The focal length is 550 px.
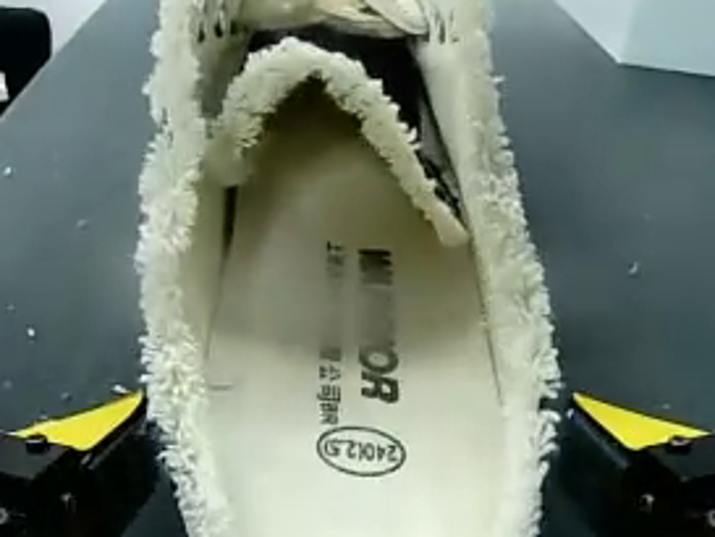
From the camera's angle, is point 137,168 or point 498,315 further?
point 137,168

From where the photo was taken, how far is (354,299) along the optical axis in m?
0.13

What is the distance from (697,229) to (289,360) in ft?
0.60

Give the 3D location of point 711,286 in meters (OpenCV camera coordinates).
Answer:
(0.135, 0.010, 0.182)

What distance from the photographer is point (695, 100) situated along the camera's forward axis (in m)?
0.29

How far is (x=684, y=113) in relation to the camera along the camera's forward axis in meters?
0.28

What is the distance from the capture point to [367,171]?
0.499ft

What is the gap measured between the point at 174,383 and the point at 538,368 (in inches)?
2.50

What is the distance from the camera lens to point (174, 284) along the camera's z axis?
3.81 inches

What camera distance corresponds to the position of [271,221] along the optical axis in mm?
144

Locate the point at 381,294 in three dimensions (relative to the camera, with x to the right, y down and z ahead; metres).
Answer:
(0.006, 0.006, 0.134)

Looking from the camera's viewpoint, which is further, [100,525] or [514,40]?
[514,40]

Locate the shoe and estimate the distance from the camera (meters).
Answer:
(349, 352), 0.125 meters

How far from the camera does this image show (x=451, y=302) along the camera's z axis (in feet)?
0.43

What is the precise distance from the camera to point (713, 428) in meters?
0.14

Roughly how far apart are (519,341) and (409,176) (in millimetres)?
49

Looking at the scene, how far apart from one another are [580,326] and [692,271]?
63 millimetres

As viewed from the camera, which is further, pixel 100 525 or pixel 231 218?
pixel 231 218
